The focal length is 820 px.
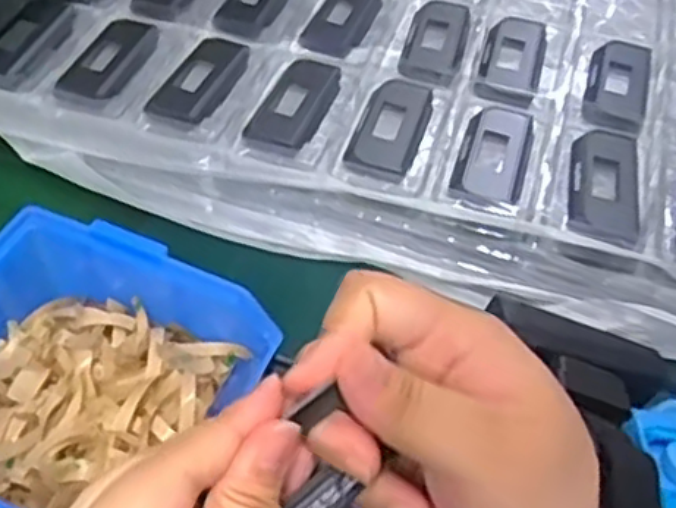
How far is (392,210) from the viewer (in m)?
0.430

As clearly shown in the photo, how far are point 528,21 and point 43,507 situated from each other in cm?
39.2

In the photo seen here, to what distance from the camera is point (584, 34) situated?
52.5 cm

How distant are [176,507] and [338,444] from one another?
0.189 ft

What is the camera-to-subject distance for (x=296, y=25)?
51.6 cm

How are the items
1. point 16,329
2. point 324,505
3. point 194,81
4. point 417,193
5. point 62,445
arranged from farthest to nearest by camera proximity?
1. point 194,81
2. point 417,193
3. point 16,329
4. point 62,445
5. point 324,505

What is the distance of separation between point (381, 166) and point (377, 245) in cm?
4.3

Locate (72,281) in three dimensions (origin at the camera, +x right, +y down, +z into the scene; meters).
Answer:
(-0.129, 0.012, 0.407)

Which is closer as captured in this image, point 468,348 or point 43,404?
point 468,348

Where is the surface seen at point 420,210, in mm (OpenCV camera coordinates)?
(43, -24, 426)

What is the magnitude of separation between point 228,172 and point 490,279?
0.498ft

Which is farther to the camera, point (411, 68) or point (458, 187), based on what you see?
point (411, 68)

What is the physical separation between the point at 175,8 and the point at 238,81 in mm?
76

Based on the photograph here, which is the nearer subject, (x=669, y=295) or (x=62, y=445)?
(x=62, y=445)

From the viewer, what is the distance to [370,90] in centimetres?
48.8

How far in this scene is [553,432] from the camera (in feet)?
0.871

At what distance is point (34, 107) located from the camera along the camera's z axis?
46.2 cm

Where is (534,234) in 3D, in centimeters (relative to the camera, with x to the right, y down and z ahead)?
(10.0, -1.1, 41.5)

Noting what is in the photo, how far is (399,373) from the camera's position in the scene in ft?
0.861

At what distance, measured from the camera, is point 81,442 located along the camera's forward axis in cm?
34.0

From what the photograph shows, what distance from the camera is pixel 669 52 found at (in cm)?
51.0

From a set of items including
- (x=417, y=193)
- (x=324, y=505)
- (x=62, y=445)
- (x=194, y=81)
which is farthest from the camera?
(x=194, y=81)

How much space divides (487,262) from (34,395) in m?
0.224
